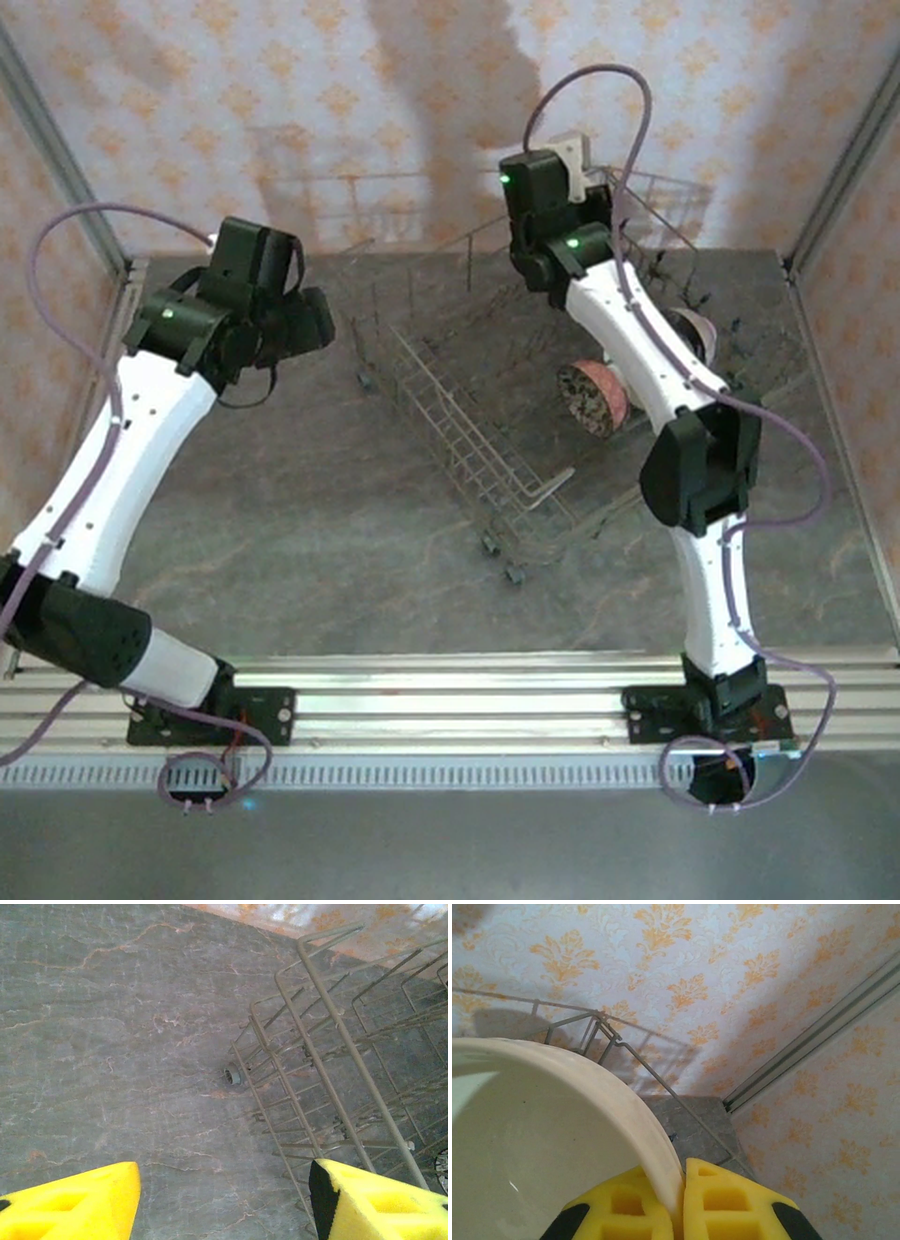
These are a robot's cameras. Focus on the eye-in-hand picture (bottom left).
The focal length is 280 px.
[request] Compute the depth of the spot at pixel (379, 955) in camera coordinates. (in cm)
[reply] About 50.8cm.
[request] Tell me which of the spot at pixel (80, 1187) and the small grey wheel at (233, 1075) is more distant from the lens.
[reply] The small grey wheel at (233, 1075).
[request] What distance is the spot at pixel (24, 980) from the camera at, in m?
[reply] About 0.382m.
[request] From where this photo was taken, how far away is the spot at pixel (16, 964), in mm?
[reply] About 385mm.
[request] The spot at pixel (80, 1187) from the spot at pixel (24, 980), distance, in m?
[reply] About 0.422m.
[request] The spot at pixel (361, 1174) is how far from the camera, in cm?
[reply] About 7.7cm.
